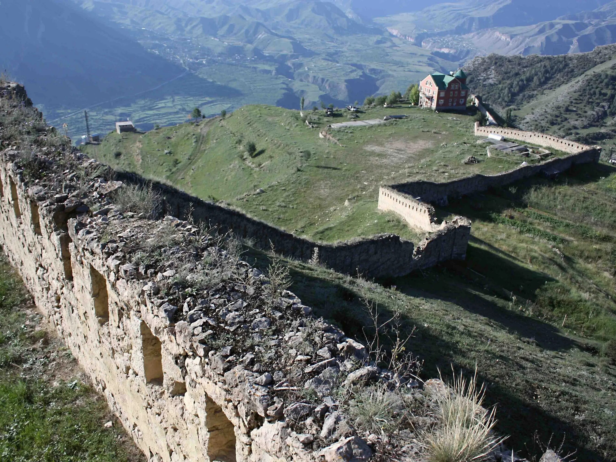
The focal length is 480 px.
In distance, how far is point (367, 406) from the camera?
4.00 metres

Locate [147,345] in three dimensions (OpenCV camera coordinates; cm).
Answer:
(-200, 143, 591)

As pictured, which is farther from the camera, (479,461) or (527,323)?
(527,323)

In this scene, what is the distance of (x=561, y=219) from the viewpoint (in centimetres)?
2656

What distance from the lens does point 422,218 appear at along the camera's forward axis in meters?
22.4

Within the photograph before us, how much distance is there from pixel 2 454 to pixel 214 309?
422cm

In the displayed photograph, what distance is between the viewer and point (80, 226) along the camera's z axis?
7.03 metres

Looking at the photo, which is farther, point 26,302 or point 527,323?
point 527,323

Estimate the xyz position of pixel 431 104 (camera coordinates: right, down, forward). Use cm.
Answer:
(1541, -1592, 6021)

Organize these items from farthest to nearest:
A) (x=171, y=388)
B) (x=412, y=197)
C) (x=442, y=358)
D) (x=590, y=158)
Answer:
(x=590, y=158) > (x=412, y=197) > (x=442, y=358) > (x=171, y=388)

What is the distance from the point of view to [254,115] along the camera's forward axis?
5575cm

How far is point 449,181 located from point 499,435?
23791mm

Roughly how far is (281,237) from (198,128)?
49.2m

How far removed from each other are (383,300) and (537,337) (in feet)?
19.7

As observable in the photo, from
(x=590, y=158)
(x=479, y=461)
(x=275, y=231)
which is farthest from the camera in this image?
(x=590, y=158)

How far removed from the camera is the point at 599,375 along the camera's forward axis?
12.6 m

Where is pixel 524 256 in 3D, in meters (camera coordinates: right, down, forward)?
(9.81, 1.16, 21.84)

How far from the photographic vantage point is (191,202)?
14710 millimetres

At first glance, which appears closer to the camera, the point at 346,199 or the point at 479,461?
the point at 479,461

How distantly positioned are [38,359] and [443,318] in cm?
949

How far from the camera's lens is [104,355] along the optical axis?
7166 mm

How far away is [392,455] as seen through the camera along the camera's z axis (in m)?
3.73

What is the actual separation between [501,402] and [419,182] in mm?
17813
